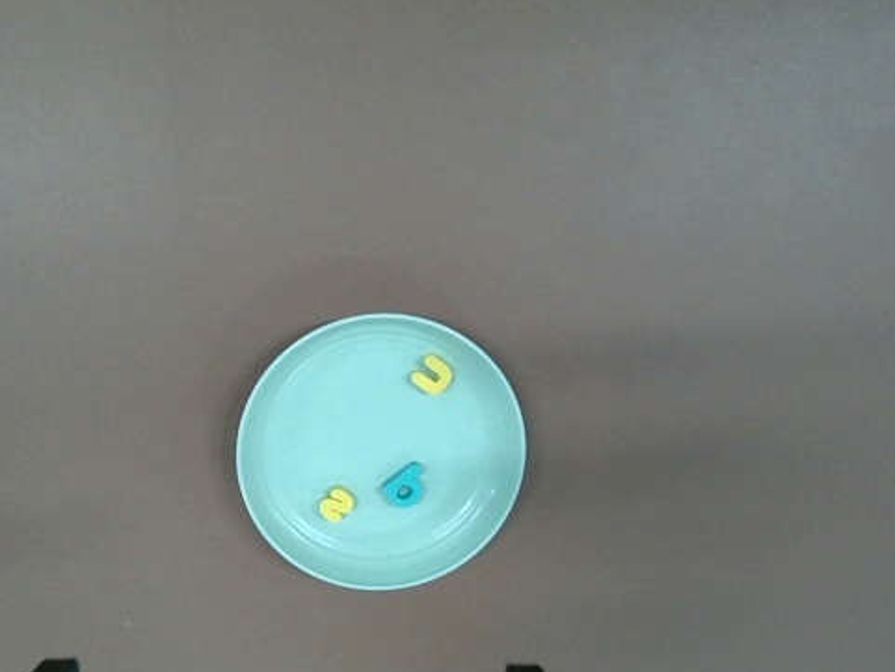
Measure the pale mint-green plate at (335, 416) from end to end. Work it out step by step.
True size ≈ 19.7 cm
Edge pixels: (237, 452), (525, 452)
Size in the image = 525 - 237 = 288 px
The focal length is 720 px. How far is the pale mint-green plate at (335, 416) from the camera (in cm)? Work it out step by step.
Distance = focal length · true size / size in the image = 720 · 19.7 / 288 = 49.2 cm
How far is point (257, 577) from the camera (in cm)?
53.8
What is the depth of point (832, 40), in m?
0.455
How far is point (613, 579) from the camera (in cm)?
54.9
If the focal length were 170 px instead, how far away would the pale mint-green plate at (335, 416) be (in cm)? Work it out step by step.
Distance = focal length · true size / size in the image = 170 · 19.7 / 288 = 11.6 cm
